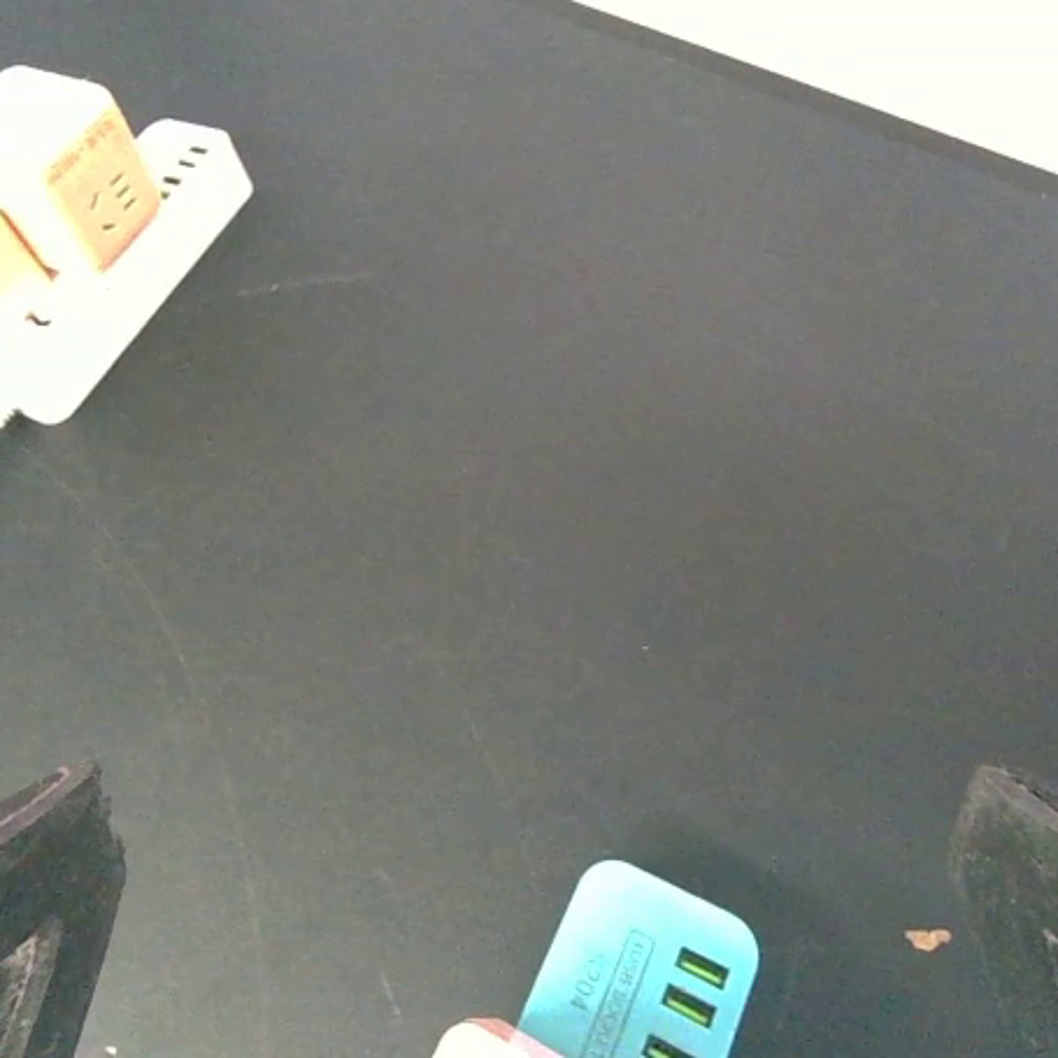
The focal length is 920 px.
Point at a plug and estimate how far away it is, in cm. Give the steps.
Location: (647, 970)
Opposite edges: (554, 942), (737, 1023)
Span in the image = √((737 - 554)² + (1023 - 942)²) = 200 px
Real span ≈ 4.9 cm
Distance = focal length · real span / span in the image = 920 · 4.9 / 200 = 22.5 cm
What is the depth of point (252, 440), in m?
0.38
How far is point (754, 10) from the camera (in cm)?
45.7
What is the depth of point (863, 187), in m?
0.41
